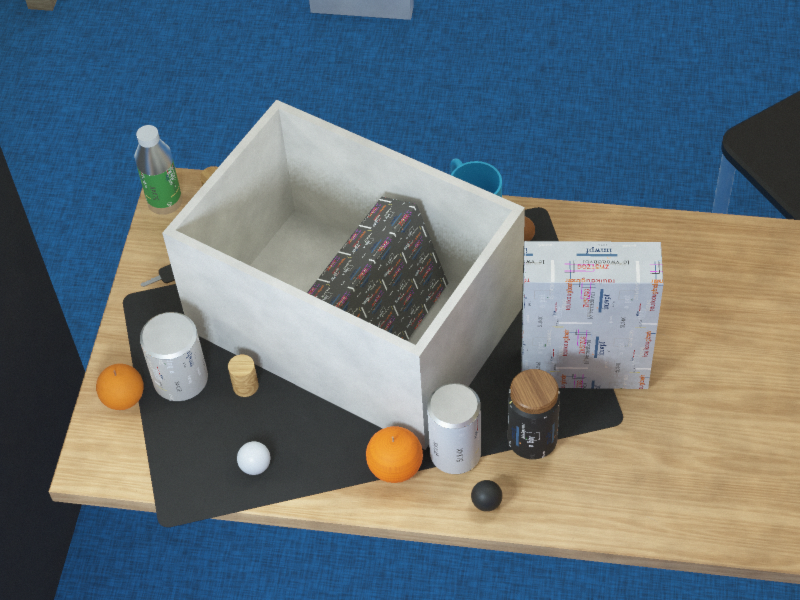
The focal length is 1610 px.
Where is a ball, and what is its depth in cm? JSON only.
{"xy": [253, 458], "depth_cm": 205.4}
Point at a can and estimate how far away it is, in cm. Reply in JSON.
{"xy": [454, 428], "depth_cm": 197.5}
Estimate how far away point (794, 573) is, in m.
1.97
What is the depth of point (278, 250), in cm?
229.4
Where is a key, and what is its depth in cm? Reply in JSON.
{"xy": [162, 276], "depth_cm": 227.8}
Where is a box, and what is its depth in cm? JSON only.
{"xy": [591, 311], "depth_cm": 199.4}
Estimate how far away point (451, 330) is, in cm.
198.5
